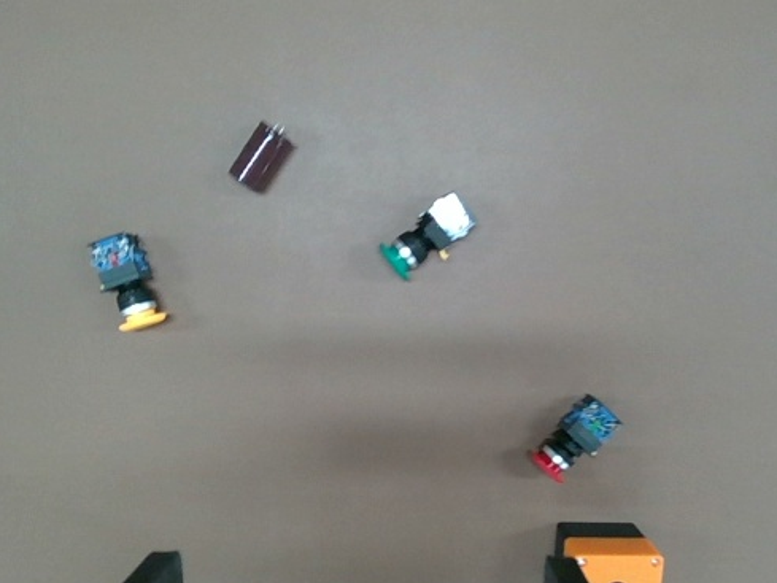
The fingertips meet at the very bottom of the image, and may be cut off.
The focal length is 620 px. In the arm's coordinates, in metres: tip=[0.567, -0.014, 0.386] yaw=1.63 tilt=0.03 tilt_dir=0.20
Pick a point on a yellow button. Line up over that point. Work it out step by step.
Yellow button: at (127, 280)
Going straight down, the gripper lands at: (391, 349)
Gap right in the picture ≈ -0.217 m
Gap up in the picture ≈ 0.066 m
Picture right, in the arm's axes = (cos(yaw), sin(yaw)) = (cos(1.63), sin(1.63)) = (-0.059, 0.998)
Picture up, in the arm's axes = (-sin(yaw), cos(yaw)) = (-0.998, -0.059)
Move = gap right × picture right + gap up × picture up = -0.217 × (-0.059, 0.998) + 0.066 × (-0.998, -0.059) = (-0.053, -0.220) m
Goal = tip + move = (0.567, -0.014) + (-0.053, -0.220) = (0.514, -0.234) m
Distance to move = √((-0.053)² + (-0.220)²) = 0.226 m
Already lined up (within 0.02 m)? 0.226 ≥ 0.02, so no
